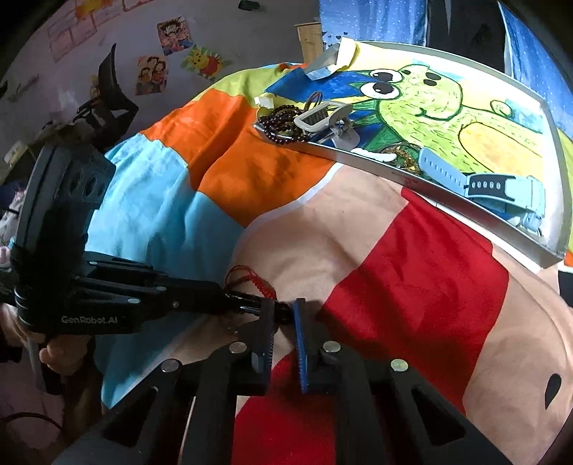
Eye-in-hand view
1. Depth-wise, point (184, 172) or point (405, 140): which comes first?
point (405, 140)
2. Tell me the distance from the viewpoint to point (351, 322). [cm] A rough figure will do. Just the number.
11
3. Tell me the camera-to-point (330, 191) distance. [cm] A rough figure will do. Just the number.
20
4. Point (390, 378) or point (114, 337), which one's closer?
point (390, 378)
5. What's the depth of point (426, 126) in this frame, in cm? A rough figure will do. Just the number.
17
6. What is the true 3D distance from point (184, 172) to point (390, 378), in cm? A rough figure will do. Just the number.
25
